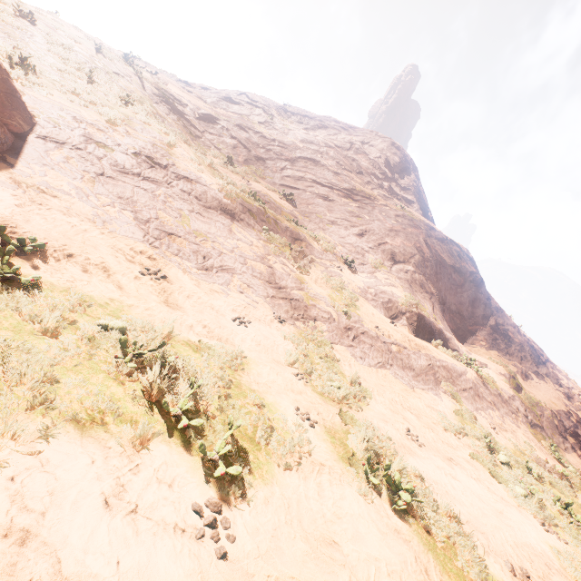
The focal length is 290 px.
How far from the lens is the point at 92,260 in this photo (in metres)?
6.91

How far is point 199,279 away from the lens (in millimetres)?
9250

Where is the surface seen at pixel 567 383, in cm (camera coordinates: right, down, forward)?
(2406, 807, 2520)

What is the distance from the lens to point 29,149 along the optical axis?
855 cm

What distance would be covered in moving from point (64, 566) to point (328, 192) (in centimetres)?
2323

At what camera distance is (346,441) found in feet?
19.5

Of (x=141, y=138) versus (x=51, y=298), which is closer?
(x=51, y=298)

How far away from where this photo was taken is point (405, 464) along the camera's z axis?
5.59 metres

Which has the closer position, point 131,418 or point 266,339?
point 131,418

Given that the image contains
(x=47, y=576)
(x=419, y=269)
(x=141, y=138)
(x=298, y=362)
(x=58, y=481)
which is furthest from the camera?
(x=419, y=269)

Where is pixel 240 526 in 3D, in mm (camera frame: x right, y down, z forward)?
(-555, 2606, 3201)

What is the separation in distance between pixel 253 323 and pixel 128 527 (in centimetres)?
638

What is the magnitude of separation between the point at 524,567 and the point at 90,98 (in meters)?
19.9

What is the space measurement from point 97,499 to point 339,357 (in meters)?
8.32

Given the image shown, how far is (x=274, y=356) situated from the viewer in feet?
26.0

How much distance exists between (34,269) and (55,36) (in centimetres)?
1736

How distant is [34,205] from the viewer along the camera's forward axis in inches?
287

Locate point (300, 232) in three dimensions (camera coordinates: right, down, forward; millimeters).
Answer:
(558, -3080, 15523)

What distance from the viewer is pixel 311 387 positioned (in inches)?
291

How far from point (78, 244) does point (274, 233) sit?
336 inches

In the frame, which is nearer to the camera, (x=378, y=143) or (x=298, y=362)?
(x=298, y=362)

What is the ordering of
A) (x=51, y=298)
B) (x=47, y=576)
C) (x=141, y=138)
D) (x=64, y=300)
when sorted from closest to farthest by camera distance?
1. (x=47, y=576)
2. (x=51, y=298)
3. (x=64, y=300)
4. (x=141, y=138)

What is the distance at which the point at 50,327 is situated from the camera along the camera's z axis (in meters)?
4.32
